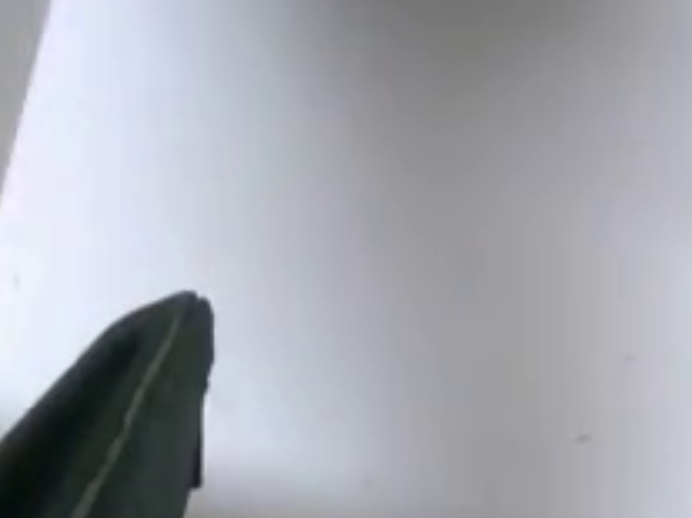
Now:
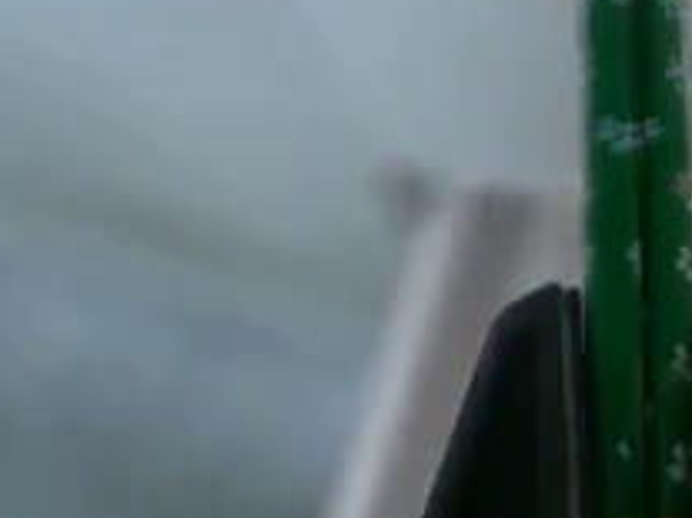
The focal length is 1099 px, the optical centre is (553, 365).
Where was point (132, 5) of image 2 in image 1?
out of view
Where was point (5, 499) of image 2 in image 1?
out of view
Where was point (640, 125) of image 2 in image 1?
moved
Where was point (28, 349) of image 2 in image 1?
out of view
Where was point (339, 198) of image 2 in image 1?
out of view
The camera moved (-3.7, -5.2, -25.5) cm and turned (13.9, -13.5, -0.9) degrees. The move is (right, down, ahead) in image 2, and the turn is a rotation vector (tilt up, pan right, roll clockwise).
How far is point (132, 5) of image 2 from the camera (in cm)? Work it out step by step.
Same point in image 1: out of view, so can't triangulate
Depth by eye: about 43.0 cm
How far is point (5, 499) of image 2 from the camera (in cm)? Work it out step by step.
Same point in image 1: out of view, so can't triangulate
Depth by eye: about 115.2 cm
